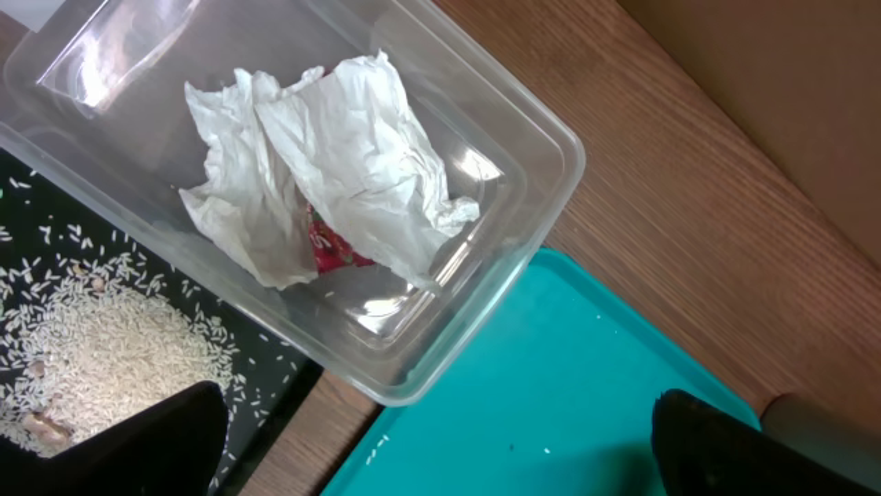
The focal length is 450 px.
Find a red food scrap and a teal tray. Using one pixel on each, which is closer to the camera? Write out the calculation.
Red food scrap: pixel (328, 248), depth ≈ 27.5 cm
Teal tray: pixel (578, 386), depth ≈ 36.9 cm
Compare the depths: 27.5 < 36.9
Closer: red food scrap
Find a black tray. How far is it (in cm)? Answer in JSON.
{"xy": [255, 361], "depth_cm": 32.1}
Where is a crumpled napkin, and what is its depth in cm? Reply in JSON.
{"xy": [344, 145], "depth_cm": 29.6}
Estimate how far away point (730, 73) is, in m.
0.35
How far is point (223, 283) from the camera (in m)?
0.25
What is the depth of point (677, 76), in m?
0.38
